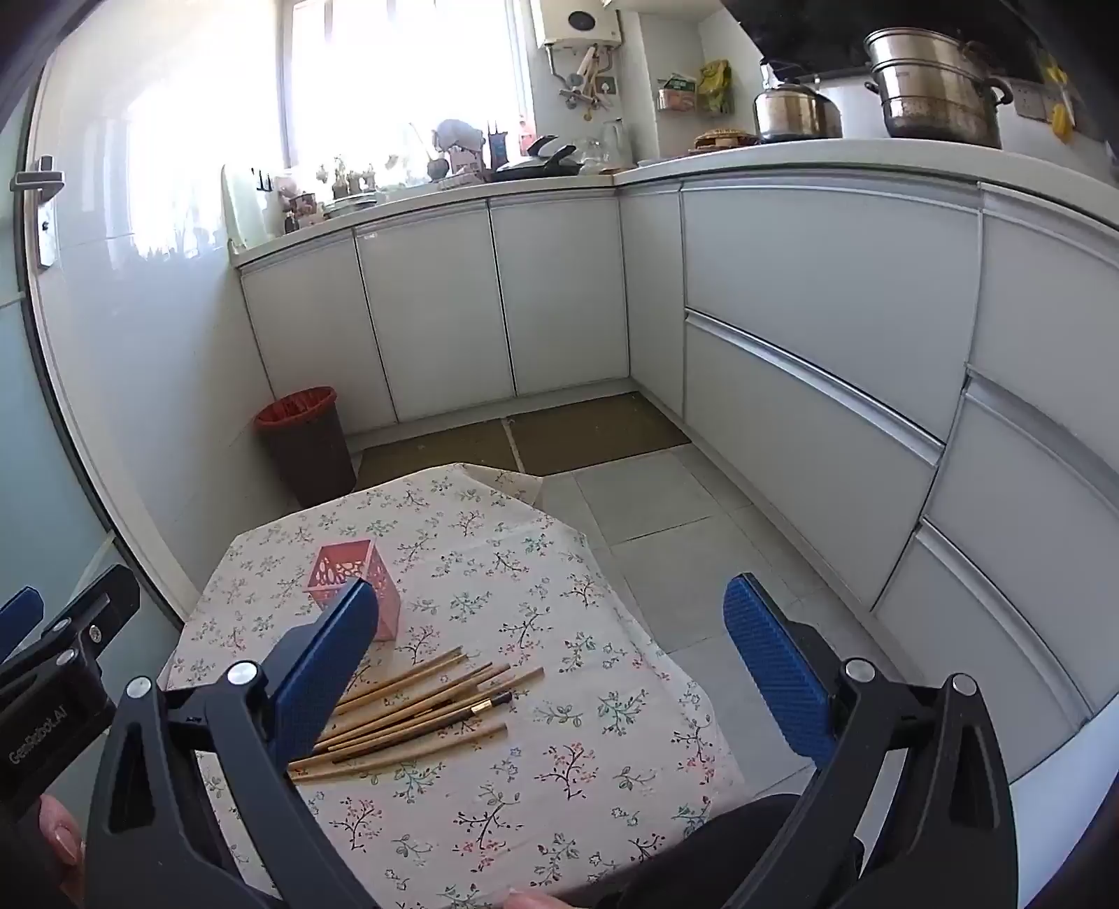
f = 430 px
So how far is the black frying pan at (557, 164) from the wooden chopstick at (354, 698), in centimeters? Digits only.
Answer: 140.1
